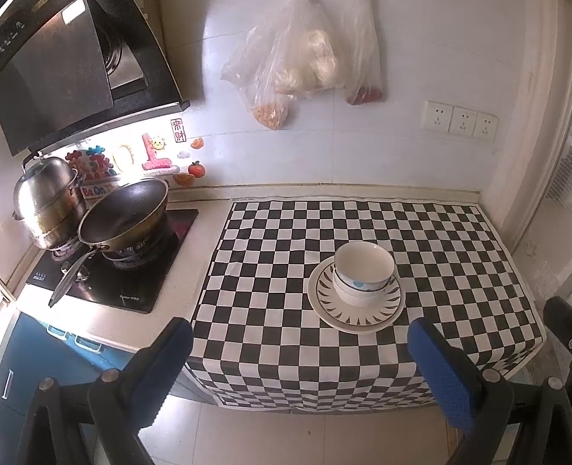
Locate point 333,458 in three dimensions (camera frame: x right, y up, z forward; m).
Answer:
(0.192, -0.991, 0.833)

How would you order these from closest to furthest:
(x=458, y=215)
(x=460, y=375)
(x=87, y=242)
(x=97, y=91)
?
(x=460, y=375)
(x=97, y=91)
(x=87, y=242)
(x=458, y=215)

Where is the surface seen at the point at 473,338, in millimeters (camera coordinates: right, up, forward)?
(422, -237, 454)

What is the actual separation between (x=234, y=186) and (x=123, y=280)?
483mm

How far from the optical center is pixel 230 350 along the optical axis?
503 mm

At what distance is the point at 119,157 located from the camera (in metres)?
0.837

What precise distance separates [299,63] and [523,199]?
814mm

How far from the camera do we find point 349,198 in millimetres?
864

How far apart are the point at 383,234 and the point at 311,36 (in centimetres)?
56.3

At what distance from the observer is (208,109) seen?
71.9 cm

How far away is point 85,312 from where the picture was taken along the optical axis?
583mm

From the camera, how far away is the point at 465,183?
78.9 centimetres

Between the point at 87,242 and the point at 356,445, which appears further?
the point at 356,445

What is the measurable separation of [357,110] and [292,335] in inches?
24.45

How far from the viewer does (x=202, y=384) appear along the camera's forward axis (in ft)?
1.817

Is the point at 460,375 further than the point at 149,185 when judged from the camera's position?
No

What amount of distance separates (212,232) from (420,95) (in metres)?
0.750

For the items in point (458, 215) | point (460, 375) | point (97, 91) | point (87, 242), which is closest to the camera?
point (460, 375)

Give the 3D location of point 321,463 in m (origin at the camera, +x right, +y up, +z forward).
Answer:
(0.139, -1.003, 0.821)

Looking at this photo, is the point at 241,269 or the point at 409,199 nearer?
the point at 241,269

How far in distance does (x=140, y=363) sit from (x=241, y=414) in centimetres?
125.4

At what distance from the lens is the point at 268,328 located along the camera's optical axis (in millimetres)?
538

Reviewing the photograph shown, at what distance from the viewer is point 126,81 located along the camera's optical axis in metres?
0.555
